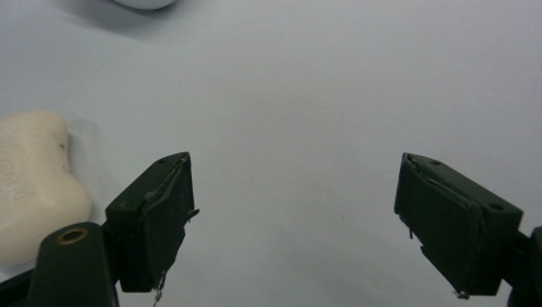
### How distant is the point at (x=459, y=221) from the soap near (x=31, y=186)?
A. 18.2 cm
B. 11.1 cm
C. 6.8 cm
A. 18.2 cm

### I want the one farther from the camera, the soap near (x=31, y=186) or the point at (x=306, y=79).
A. the soap near (x=31, y=186)
B. the point at (x=306, y=79)
B. the point at (x=306, y=79)

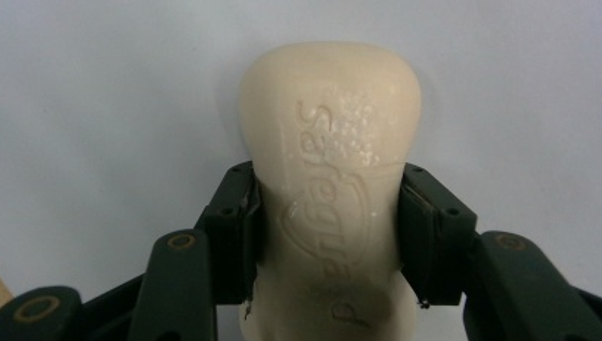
### How distant is the point at (x=456, y=59) from the cream soap bar near (x=329, y=174)?
A. 7.4 cm
B. 4.3 cm
A. 7.4 cm

### I want the one farther from the camera, the point at (x=189, y=73) or the point at (x=340, y=228).
A. the point at (x=340, y=228)
B. the point at (x=189, y=73)
B. the point at (x=189, y=73)

